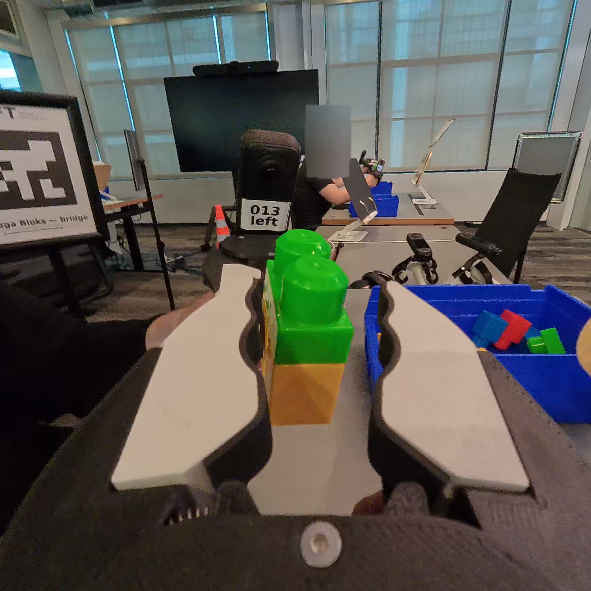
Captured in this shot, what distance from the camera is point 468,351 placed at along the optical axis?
0.291ft

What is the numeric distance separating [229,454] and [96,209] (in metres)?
0.948

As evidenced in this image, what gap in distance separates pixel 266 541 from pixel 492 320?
1.790ft

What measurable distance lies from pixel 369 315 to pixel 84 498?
0.529 meters

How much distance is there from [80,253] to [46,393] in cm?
165.2

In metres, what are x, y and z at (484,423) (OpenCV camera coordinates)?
(0.041, 0.027, 0.069)

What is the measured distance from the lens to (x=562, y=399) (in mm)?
362

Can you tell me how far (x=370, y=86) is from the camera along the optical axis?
4586mm

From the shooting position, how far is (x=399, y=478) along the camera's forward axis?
71mm

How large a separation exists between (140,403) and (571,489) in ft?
0.284

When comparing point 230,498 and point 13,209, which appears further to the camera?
point 13,209

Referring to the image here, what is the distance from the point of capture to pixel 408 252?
1.409 m

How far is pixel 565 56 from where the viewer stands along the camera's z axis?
13.087ft

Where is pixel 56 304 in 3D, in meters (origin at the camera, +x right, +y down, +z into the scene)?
(-1.114, 0.047, 1.722)

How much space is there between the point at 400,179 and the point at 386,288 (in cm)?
527.0

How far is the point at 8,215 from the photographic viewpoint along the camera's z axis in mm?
772

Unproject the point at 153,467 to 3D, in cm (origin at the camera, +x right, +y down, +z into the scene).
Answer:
(-2.6, 3.2, 6.5)

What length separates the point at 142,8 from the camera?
4.230m

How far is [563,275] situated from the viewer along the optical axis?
2.897 meters
